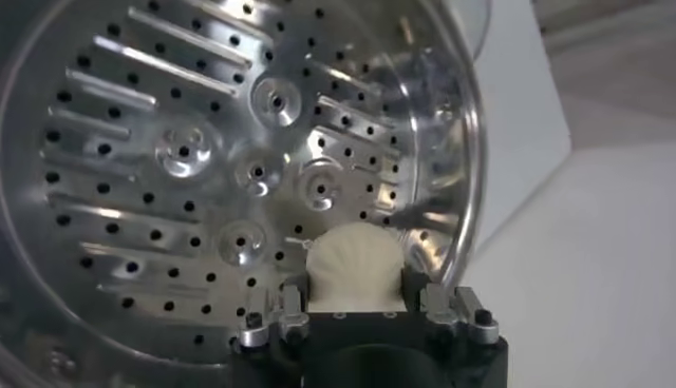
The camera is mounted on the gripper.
[request] Which lies at the greater depth: the bun at (354, 271) or the spot at (260, 166)?
a. the spot at (260, 166)
b. the bun at (354, 271)
[reply] a. the spot at (260, 166)
[request] Is it more than 12 centimeters from the camera to the holed tray at (189, 158)?
a. No
b. Yes
[reply] b. Yes
[request] How far from the camera would you say the spot at (287, 240) is?
a. 13.6 centimeters
b. 26.4 centimeters
c. 3.6 centimeters
d. 7.0 centimeters
[reply] b. 26.4 centimeters
